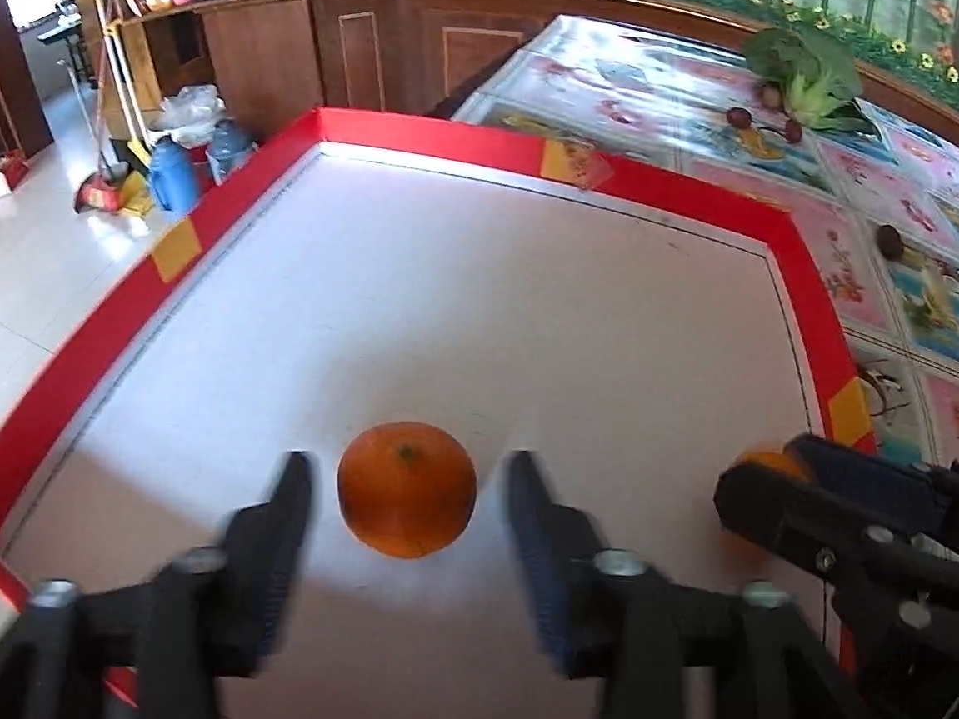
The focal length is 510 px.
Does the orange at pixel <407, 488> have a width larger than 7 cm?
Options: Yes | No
No
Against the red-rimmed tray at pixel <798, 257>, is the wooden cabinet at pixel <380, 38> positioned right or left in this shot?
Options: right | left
left
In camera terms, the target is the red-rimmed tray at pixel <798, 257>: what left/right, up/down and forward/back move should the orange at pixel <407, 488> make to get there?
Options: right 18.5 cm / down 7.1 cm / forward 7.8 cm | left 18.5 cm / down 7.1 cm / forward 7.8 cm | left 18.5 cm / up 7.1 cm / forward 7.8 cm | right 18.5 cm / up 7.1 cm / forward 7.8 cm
right 18.5 cm / up 7.1 cm / forward 7.8 cm
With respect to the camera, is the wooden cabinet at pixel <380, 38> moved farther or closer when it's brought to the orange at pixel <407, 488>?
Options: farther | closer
closer
